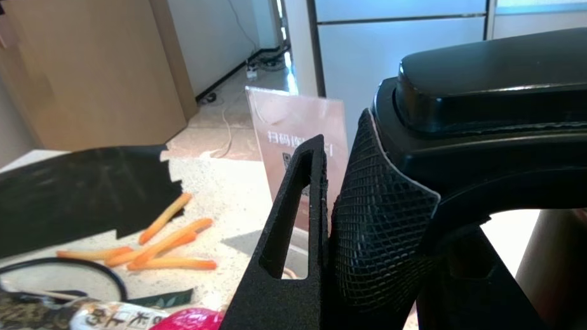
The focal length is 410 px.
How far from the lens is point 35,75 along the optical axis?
1.959 metres

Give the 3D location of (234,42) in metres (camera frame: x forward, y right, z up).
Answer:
(3.931, -0.544, 1.143)

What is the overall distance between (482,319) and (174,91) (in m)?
2.950

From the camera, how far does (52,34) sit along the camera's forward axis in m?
2.017

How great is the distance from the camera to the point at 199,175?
582mm

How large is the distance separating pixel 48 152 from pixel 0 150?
1.432 metres

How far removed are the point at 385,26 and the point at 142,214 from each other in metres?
1.264

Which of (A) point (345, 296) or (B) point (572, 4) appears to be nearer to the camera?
(A) point (345, 296)

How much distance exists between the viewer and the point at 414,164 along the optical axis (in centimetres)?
6.2

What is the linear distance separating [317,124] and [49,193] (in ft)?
1.448

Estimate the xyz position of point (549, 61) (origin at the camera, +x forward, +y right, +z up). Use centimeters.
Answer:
(6.4, 4.2, 1.7)

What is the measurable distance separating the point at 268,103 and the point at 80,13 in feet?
7.115

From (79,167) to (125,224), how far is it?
0.671ft

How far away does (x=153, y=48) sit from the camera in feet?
8.696

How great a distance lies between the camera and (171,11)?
305.2 cm

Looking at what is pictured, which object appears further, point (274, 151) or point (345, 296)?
point (274, 151)

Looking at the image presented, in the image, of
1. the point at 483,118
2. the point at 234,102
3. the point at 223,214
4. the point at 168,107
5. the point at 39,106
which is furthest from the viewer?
the point at 234,102

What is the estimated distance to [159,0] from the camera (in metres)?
2.678

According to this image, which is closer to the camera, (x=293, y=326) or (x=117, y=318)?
(x=293, y=326)

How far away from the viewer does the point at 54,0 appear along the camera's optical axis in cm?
201.2

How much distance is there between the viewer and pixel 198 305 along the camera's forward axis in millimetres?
373

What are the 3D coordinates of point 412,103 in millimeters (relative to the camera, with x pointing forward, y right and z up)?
(65, 19, 10)

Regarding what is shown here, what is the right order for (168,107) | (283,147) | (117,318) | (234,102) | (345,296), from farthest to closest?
1. (234,102)
2. (168,107)
3. (283,147)
4. (117,318)
5. (345,296)
